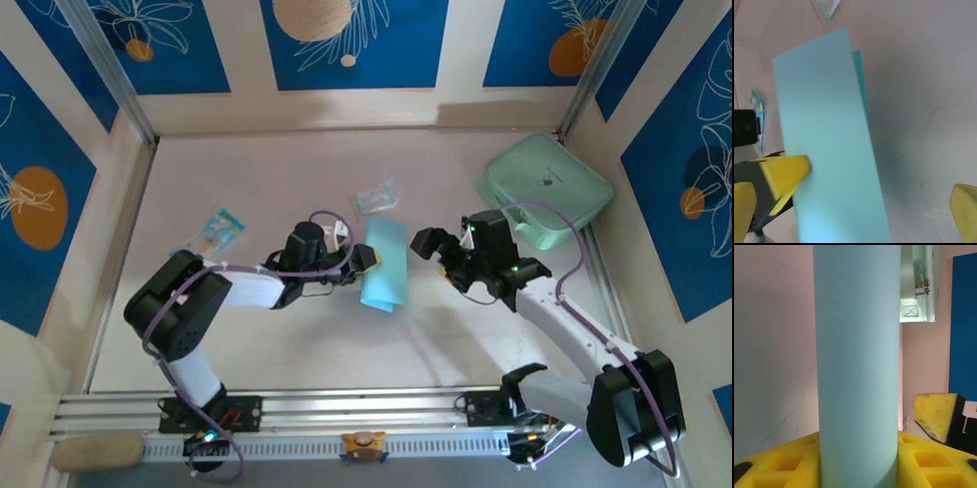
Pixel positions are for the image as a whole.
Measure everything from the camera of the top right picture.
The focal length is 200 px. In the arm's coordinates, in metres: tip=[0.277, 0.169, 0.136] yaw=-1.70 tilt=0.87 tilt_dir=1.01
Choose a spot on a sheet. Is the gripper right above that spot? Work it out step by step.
Sheet: at (829, 151)
Spot straight below the gripper: (954, 146)
Offset right in the image ~ -0.069 m
Offset up in the image ~ -0.002 m
Image right, in the arm's axes = (cos(yaw), sin(yaw)) = (cos(-1.70), sin(-1.70)) = (-0.129, -0.992)
Image up, in the arm's axes = (-sin(yaw), cos(yaw)) = (0.992, -0.129)
Move = offset right * image right + offset up * image up = -0.069 * (-0.129, -0.992) + (-0.002) * (0.992, -0.129) = (0.007, 0.069) m
Target = tip + move = (0.277, 0.169) + (0.007, 0.069) = (0.284, 0.238) m
Distance to move = sqrt(0.007**2 + 0.069**2) = 0.069 m
Lined up (within 0.02 m)? 0.069 >= 0.02, so no
